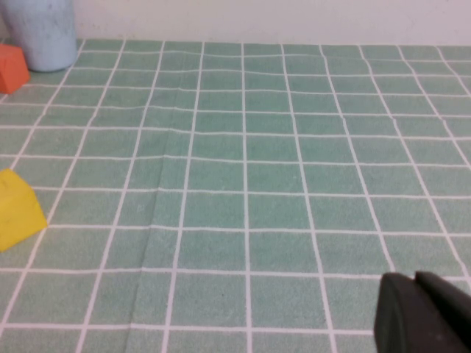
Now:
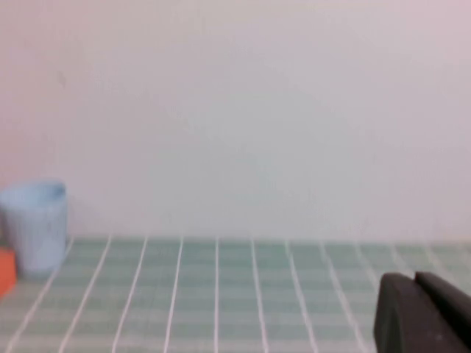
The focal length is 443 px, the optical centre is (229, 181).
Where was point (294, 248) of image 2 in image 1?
[327, 51]
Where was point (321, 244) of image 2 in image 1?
[359, 47]
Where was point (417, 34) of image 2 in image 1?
out of view
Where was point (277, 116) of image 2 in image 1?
out of view
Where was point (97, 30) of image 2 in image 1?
out of view
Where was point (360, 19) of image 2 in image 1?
out of view
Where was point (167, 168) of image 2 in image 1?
out of view
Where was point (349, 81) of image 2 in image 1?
out of view
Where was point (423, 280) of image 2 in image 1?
on the gripper
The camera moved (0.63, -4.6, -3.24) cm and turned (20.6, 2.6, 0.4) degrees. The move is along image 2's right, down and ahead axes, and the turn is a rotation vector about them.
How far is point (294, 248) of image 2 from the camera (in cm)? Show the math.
In image 1: (327, 51)
Lens distortion: small
With the camera's turn undone = (327, 51) rotated by (-20.6, -2.6, -0.4) degrees = (302, 214)
Disparity in y = 214 - 248 = -34 px
Pixels from centre = 214 - 181 = 33 px
Depth = (focal length × move down - pixels from centre × move ahead) / disparity = (443 × (-4.6) - 33 × (-3.24)) / (-34) = (-2037.8 - (-106.92)) / (-34) = -1930.88 / (-34) = 56.8 cm
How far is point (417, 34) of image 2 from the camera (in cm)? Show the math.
In image 1: out of view, so can't triangulate
Depth ≈ 53.6 cm
